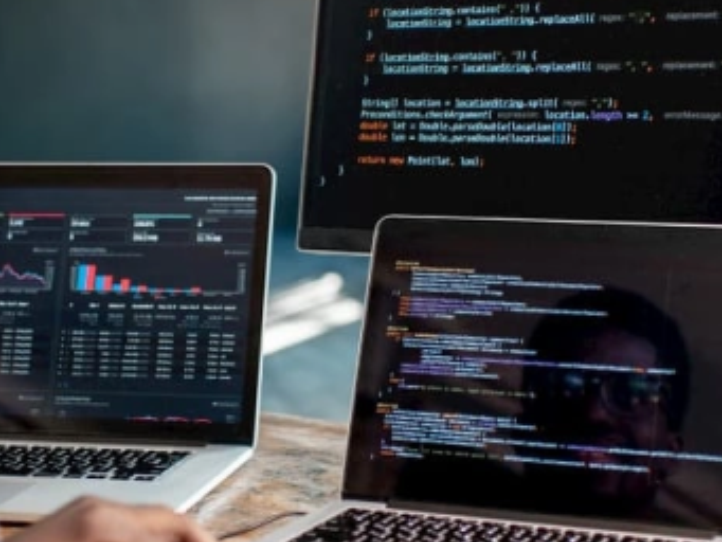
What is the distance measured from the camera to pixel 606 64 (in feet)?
4.46

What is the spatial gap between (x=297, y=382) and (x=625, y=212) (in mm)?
4036

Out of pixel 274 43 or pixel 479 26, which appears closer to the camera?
pixel 479 26

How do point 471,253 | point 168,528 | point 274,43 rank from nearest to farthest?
point 168,528 < point 471,253 < point 274,43

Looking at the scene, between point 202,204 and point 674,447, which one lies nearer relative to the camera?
point 674,447

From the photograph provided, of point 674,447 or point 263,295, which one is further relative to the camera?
point 263,295

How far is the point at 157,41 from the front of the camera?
8.62 m

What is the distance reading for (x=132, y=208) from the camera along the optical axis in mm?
1550

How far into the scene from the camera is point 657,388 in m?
1.22

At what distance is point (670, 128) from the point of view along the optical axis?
4.41 feet

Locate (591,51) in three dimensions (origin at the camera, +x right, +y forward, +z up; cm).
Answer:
(19, 136, 18)

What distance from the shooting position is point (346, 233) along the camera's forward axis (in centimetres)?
147

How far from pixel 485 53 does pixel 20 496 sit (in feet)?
1.77

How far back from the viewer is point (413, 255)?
133cm

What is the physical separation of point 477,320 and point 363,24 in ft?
1.06

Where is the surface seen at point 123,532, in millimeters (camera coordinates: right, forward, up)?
(-154, 1075, -170)

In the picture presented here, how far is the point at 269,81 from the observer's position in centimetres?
872

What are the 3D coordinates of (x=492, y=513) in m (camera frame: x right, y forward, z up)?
(0.10, 1.26, -0.18)

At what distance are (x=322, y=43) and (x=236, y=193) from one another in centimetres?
17

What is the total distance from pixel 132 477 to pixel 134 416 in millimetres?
118

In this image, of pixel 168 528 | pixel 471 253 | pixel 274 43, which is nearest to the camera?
pixel 168 528

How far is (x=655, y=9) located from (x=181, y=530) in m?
0.58

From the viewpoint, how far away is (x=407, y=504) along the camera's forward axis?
1284 mm
